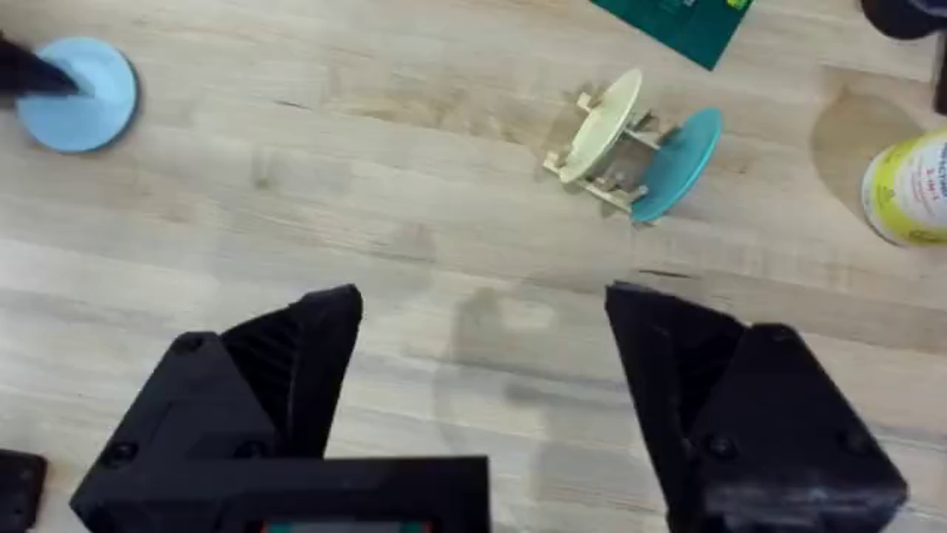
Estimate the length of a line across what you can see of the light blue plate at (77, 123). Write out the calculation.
Actual span: about 11.5 cm
Edge pixels: (58, 150), (101, 42)
Apparent span = sqrt((101 - 58)^2 + (150 - 42)^2) = 116 px
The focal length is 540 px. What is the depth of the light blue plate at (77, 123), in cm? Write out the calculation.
Depth = focal length * actual span / apparent span = 540 * 11.5 / 116 = 53.5 cm
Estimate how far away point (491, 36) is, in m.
0.549
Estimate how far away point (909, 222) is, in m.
0.490
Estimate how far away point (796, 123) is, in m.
0.545
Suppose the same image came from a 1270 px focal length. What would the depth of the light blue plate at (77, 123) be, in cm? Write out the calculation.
Depth = focal length * actual span / apparent span = 1270 * 11.5 / 116 = 125.9 cm
